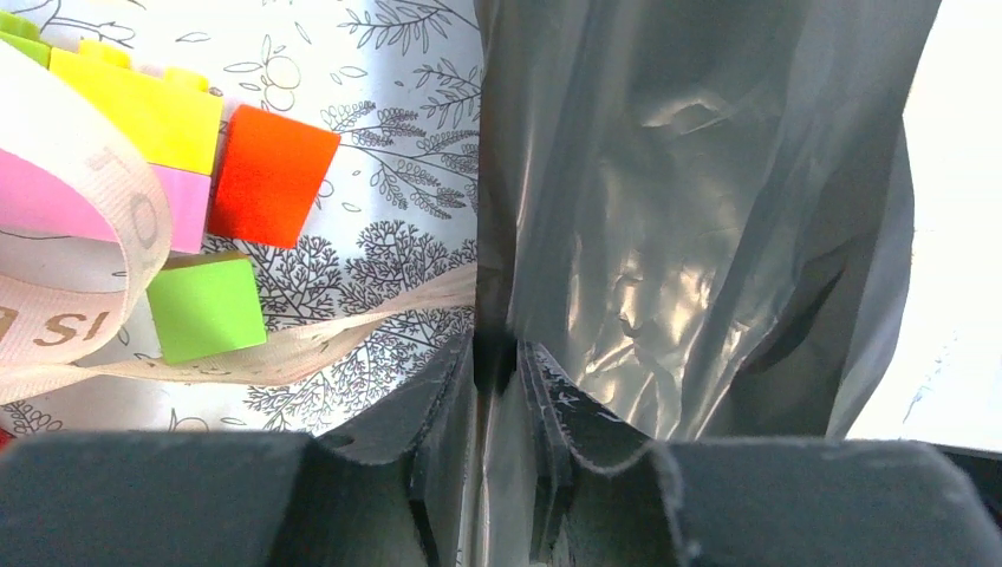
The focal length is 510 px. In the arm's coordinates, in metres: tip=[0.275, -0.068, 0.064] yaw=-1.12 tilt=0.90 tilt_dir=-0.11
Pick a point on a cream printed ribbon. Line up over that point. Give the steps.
Cream printed ribbon: at (60, 324)
Spot straight below the gripper: (488, 349)
Offset right in the image ≈ -0.100 m
Offset up in the image ≈ 0.017 m
Image right, in the arm's axes = (cos(yaw), sin(yaw)) = (cos(-1.12), sin(-1.12)) = (0.436, -0.900)
Image up, in the arm's axes = (-sin(yaw), cos(yaw)) = (0.900, 0.436)
Move = offset right × image right + offset up × image up = -0.100 × (0.436, -0.900) + 0.017 × (0.900, 0.436) = (-0.028, 0.097) m
Goal = tip + move = (0.275, -0.068) + (-0.028, 0.097) = (0.247, 0.029) m
Length of the move = √((-0.028)² + 0.097²) = 0.101 m
Lined up before the move (within 0.02 m)? 0.101 ≥ 0.02, so no
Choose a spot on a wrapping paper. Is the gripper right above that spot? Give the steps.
Wrapping paper: at (363, 67)
Spot straight below the gripper: (488, 349)
Offset right in the image ≈ -0.019 m
Offset up in the image ≈ 0.089 m
Image right, in the arm's axes = (cos(yaw), sin(yaw)) = (cos(-1.12), sin(-1.12)) = (0.436, -0.900)
Image up, in the arm's axes = (-sin(yaw), cos(yaw)) = (0.900, 0.436)
Move = offset right × image right + offset up × image up = -0.019 × (0.436, -0.900) + 0.089 × (0.900, 0.436) = (0.072, 0.056) m
Goal = tip + move = (0.275, -0.068) + (0.072, 0.056) = (0.347, -0.012) m
Length of the move = √(0.072² + 0.056²) = 0.091 m
Lined up (within 0.02 m)? 0.091 ≥ 0.02, so no
